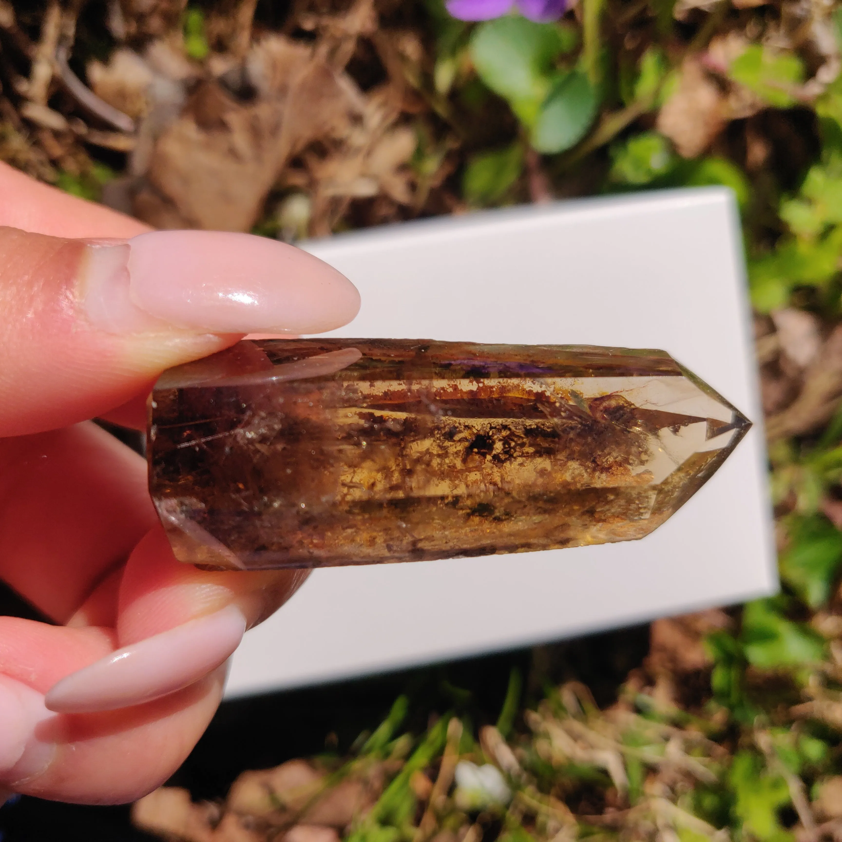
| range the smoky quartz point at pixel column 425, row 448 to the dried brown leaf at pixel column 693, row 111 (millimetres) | 92 |
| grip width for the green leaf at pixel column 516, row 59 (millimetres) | 13 |
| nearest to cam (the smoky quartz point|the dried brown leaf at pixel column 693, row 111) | smoky quartz point |
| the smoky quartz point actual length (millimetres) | 58 |
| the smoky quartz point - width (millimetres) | 21 |
